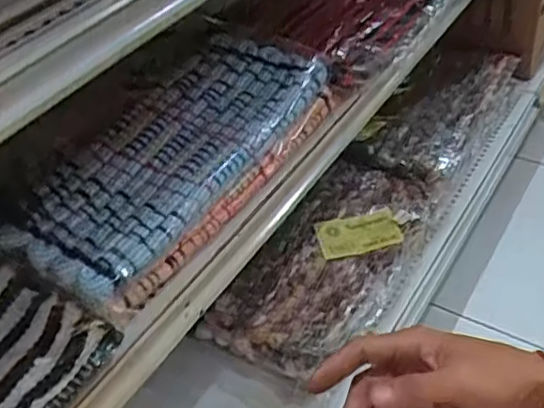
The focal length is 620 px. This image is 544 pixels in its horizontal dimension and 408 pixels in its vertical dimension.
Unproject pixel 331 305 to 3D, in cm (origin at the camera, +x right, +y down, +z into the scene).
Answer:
(6.7, 11.4, 70.0)

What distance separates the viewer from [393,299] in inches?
29.26

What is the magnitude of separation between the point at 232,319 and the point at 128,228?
240mm

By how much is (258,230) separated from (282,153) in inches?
3.19

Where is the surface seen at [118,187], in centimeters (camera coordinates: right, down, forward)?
(-13.3, -1.5, 54.4)

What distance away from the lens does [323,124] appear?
66.3 cm

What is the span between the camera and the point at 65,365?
0.453 m

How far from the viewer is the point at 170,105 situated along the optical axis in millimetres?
628

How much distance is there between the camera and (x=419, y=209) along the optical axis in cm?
79.7

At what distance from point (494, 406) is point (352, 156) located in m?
0.525

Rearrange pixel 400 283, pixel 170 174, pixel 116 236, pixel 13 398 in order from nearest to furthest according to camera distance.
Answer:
pixel 13 398
pixel 116 236
pixel 170 174
pixel 400 283

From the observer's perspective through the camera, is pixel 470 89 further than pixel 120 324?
Yes

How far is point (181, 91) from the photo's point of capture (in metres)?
0.641

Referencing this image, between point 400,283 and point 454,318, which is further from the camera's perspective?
point 454,318

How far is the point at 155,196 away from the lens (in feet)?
1.741

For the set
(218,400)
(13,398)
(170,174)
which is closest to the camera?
(13,398)

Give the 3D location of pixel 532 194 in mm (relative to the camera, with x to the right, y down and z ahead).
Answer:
(518, -19, 1226)

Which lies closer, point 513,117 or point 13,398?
point 13,398

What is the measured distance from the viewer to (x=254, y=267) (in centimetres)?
74.2

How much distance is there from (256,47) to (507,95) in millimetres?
498

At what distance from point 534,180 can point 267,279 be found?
70.7cm

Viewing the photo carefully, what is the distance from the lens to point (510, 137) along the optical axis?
96.9 centimetres

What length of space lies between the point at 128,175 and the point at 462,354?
1.051ft
